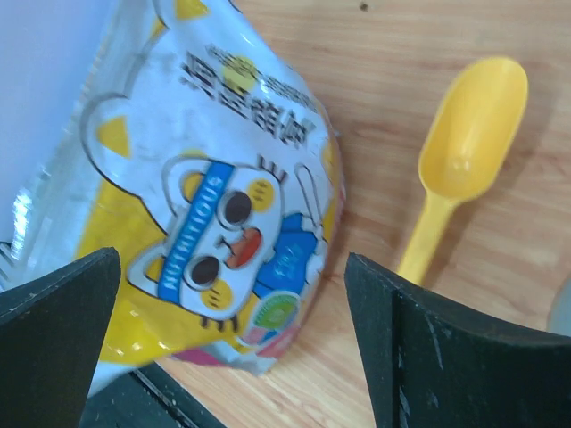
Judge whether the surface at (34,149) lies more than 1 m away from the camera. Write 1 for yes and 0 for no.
0
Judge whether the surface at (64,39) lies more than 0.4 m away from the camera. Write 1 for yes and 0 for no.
1
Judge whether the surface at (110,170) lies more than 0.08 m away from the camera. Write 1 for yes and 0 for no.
1
